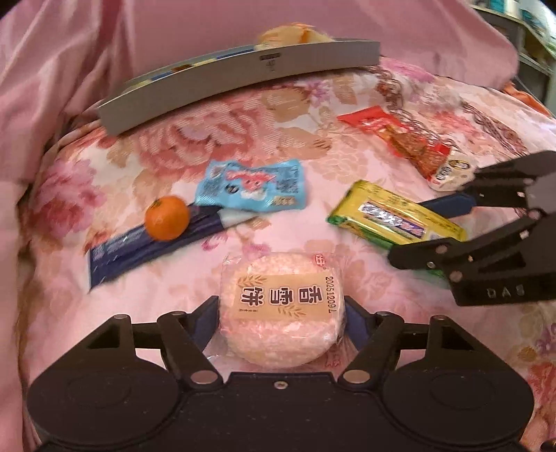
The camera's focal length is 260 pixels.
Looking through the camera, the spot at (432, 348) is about 6.8 cm away.
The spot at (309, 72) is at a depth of 25.1 cm.
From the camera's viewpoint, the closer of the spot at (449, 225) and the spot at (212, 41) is the spot at (449, 225).
